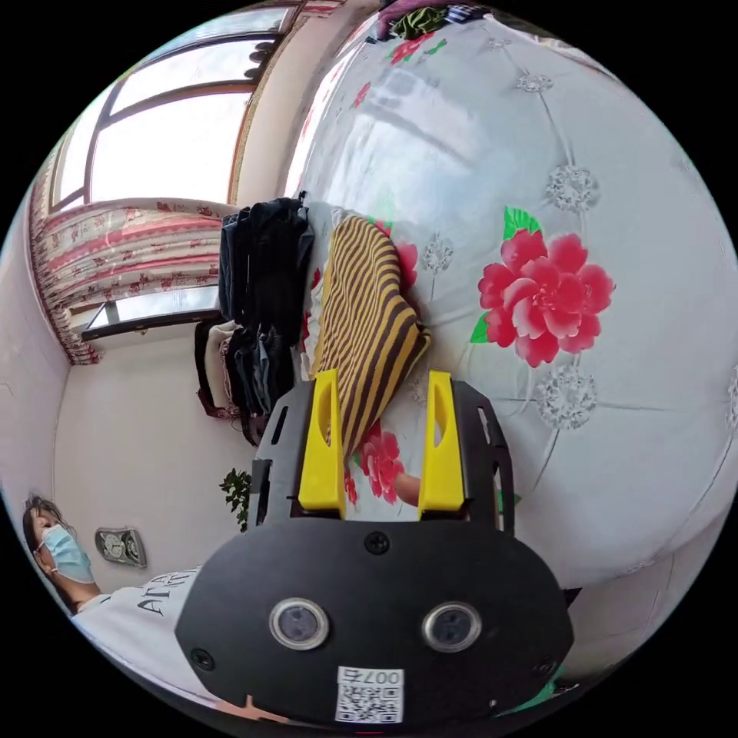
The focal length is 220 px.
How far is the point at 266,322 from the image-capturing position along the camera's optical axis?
631mm

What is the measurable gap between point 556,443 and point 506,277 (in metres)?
0.105

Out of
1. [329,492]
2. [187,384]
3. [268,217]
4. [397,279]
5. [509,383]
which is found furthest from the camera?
[187,384]

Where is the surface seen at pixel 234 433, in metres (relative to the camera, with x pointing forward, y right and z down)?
(1.478, -1.082, 0.446)

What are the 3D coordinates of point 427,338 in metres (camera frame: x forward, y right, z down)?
(0.170, 0.045, -0.031)

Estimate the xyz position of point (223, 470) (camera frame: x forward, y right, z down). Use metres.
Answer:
(1.299, -1.098, 0.700)

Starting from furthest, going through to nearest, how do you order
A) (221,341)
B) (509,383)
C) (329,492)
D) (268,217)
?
(221,341), (268,217), (509,383), (329,492)

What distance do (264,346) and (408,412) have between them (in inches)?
30.33

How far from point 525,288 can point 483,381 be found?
6.7 centimetres

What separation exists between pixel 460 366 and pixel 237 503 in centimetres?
137.3

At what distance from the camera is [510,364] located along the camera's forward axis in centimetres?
11.9

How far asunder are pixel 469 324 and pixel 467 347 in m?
0.017

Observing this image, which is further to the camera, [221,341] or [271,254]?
[221,341]

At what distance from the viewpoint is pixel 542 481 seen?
0.097 meters

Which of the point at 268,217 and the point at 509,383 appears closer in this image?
the point at 509,383

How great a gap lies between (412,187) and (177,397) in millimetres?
2144

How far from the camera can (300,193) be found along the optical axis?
60.3cm

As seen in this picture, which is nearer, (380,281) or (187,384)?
(380,281)

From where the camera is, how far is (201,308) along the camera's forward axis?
1.431 meters

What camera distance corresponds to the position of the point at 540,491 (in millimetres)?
97

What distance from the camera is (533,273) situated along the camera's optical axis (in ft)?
0.317

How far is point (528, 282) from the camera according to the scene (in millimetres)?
101

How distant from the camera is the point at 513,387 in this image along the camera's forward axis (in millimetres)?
117
